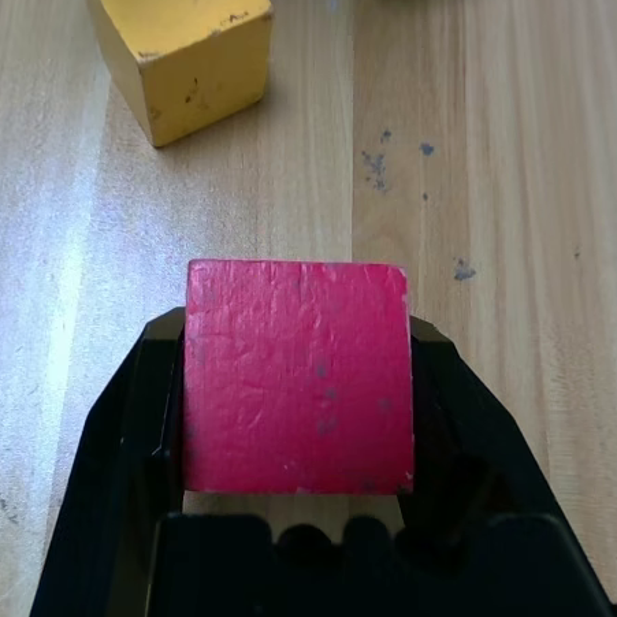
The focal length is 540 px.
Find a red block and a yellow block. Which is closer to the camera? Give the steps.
Red block: pixel (296, 402), depth ≈ 10.0 cm
Yellow block: pixel (184, 36), depth ≈ 15.2 cm
Compare the depths: 10.0 < 15.2
Closer: red block
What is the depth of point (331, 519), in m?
0.148
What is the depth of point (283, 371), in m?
0.101
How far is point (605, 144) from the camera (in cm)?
19.6
